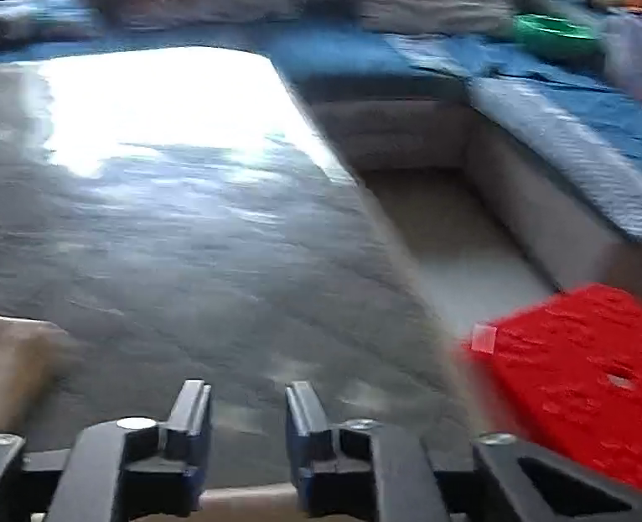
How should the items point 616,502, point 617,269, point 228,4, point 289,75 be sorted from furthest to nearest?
point 228,4 > point 289,75 > point 617,269 > point 616,502

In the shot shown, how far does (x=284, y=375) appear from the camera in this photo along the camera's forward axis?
28.6 cm

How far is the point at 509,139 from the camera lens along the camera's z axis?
162.6 cm

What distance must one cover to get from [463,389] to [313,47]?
160.9 cm

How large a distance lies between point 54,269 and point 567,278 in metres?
1.38

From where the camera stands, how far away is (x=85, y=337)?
0.28m

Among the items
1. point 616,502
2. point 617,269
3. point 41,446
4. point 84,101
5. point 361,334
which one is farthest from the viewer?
point 617,269

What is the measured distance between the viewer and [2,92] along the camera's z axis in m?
0.50

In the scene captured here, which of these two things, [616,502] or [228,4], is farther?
[228,4]

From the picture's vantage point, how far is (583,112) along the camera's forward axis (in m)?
1.57

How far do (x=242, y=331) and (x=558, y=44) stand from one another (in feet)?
6.31

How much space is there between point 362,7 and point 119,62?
1644mm

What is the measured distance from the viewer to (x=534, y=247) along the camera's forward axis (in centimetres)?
157.7

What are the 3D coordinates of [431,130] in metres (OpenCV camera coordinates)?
(0.325, -0.375, 1.765)

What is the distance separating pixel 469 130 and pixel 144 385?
1.68 metres

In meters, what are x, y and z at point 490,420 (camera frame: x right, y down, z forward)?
(0.082, 0.075, 0.281)

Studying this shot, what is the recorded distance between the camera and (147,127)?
472 millimetres

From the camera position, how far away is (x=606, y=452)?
1.745 feet

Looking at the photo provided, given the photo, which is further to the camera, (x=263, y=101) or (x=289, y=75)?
(x=289, y=75)

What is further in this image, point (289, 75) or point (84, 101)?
point (289, 75)

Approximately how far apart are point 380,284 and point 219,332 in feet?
0.33

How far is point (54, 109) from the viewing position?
1.591ft

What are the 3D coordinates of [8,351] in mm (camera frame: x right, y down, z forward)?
(-147, 44, 267)
